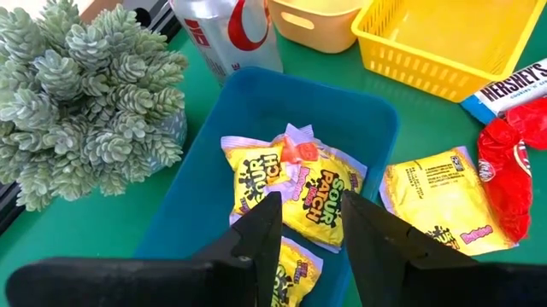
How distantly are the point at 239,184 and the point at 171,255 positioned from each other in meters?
0.07

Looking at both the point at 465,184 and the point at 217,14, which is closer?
the point at 217,14

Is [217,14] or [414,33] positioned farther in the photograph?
[414,33]

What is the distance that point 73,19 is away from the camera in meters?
0.17

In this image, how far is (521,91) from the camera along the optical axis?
0.22 metres

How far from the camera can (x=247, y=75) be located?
0.697ft

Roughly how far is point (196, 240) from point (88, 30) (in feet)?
0.54

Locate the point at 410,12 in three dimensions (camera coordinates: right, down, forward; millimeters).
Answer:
(136, -146, 277)

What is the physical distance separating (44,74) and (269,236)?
15.9 cm

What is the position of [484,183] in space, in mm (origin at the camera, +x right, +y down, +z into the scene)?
(156, 20, 205)

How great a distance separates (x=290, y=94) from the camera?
0.21 m

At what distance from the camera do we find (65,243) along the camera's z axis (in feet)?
0.85

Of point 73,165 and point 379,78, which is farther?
point 379,78

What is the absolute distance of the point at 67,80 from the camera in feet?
0.52

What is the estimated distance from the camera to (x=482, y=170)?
0.681ft

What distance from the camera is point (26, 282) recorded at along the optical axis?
37 mm

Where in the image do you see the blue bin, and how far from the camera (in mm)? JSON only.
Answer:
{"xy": [207, 162], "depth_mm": 209}

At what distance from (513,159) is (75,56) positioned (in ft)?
0.95
